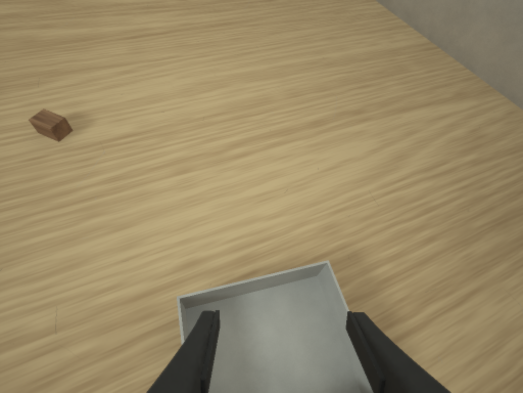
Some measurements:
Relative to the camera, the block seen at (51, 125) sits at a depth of 354mm.
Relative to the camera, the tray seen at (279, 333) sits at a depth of 265mm.
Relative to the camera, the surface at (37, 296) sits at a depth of 266mm.
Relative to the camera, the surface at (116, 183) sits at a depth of 343mm.
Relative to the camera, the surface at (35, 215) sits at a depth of 311mm.
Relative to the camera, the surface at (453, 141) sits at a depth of 445mm.
